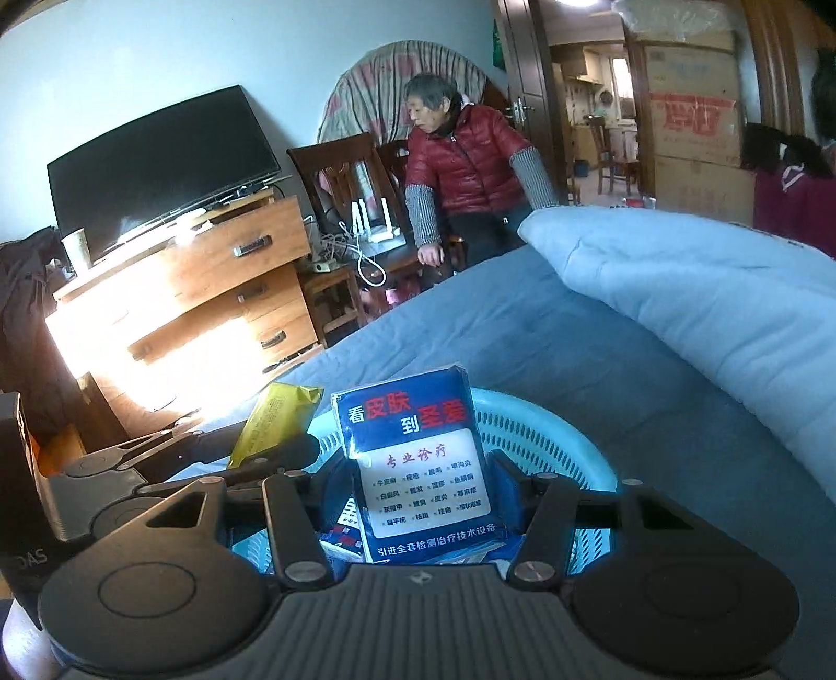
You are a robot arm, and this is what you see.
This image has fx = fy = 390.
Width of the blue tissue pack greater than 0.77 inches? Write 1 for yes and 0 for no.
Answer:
1
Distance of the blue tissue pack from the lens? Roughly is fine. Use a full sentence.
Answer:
From the viewpoint of this photo, the blue tissue pack is 5 inches away.
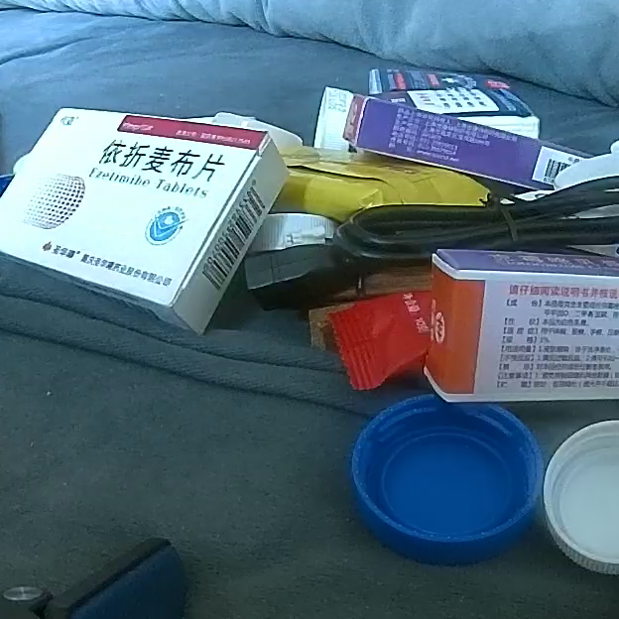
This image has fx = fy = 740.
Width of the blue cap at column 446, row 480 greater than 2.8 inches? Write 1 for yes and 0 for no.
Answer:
0
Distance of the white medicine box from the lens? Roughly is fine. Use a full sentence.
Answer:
From the viewpoint of this photo, the white medicine box is 8 inches away.
